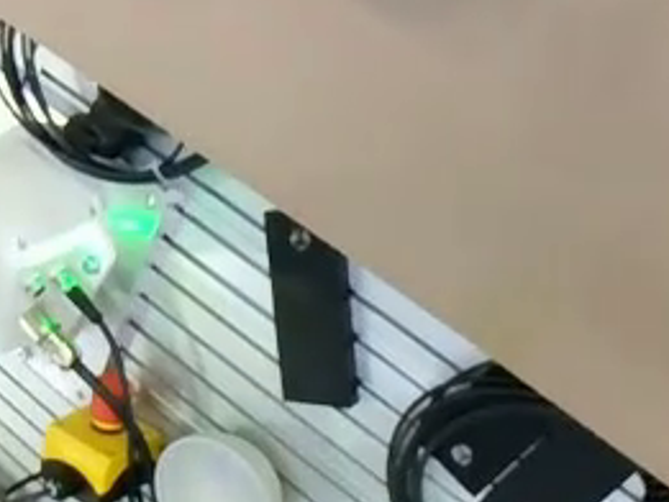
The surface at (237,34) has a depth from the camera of 51.0 cm.
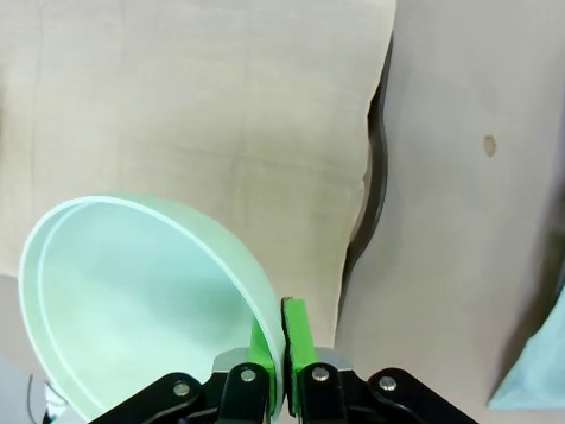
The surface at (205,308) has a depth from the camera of 16.5 cm.
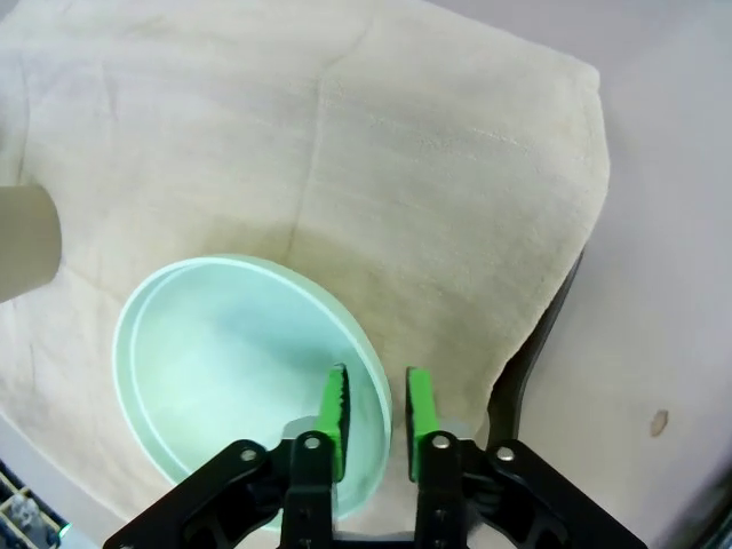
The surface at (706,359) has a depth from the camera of 15.4 cm.
